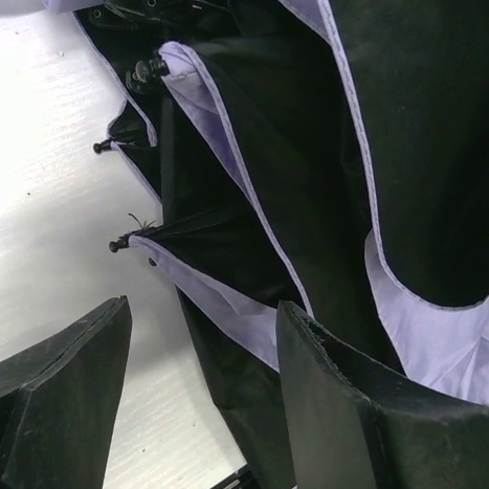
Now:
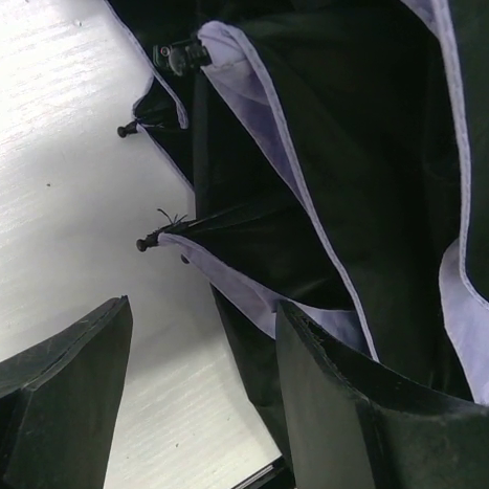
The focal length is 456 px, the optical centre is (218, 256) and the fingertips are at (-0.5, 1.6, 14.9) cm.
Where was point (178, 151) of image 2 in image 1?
[148, 167]
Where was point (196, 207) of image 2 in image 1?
[163, 216]
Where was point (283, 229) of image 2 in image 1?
[244, 239]
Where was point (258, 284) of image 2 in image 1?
[225, 287]
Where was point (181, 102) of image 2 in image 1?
[151, 121]
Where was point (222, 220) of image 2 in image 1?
[187, 225]
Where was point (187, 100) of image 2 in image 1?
[156, 120]
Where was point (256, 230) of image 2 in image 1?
[215, 234]
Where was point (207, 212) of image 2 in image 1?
[174, 218]
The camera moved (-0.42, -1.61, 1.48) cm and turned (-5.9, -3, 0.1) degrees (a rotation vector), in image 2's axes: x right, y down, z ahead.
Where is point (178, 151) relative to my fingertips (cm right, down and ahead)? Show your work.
Match in image 1: (148, 167)
Lens distortion: small
With the camera's turn undone = (148, 167) rotated by (5.9, 3, -0.1) degrees = (171, 118)
Disparity in y = 118 − 151 = -33 px
Pixels from centre = 118 − 256 = -138 px
Depth = (focal length × move down − pixels from centre × move ahead) ÷ disparity = (456 × (-1.61) − (-138) × 1.48) ÷ (-33) = (-734.16 − (-204.24)) ÷ (-33) = -529.92 ÷ (-33) = 16.1 cm
Right of the camera = (x − centre x) × depth ÷ focal length = (178 − 218) × 16.1 ÷ 456 = -1.4 cm
Down from the camera = (y − centre y) × depth ÷ focal length = (151 − 256) × 16.1 ÷ 456 = -3.7 cm
Offset = (right, down, depth) − fingertips = (-1.4, -3.7, 16.1) − (-0.5, 1.6, 14.9) = (-0.9, -5.3, 1.2) cm
Between the fingers? no
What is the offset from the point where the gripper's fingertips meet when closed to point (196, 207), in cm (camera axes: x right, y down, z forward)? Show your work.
Match in image 1: (163, 216)
Lens distortion: small
With the camera's turn undone = (163, 216) rotated by (5.9, 3, -0.1) degrees = (186, 168)
Disparity in y = 168 − 207 = -39 px
Pixels from centre = 168 − 256 = -88 px
Depth = (focal length × move down − pixels from centre × move ahead) ÷ disparity = (456 × (-1.61) − (-88) × 1.48) ÷ (-39) = (-734.16 − (-130.24)) ÷ (-39) = -603.92 ÷ (-39) = 15.5 cm
Right of the camera = (x − centre x) × depth ÷ focal length = (196 − 218) × 15.5 ÷ 456 = -0.7 cm
Down from the camera = (y − centre y) × depth ÷ focal length = (207 − 256) × 15.5 ÷ 456 = -1.7 cm
Offset = (right, down, depth) − fingertips = (-0.7, -1.7, 15.5) − (-0.5, 1.6, 14.9) = (-0.2, -3.3, 0.6) cm
Between the fingers? no
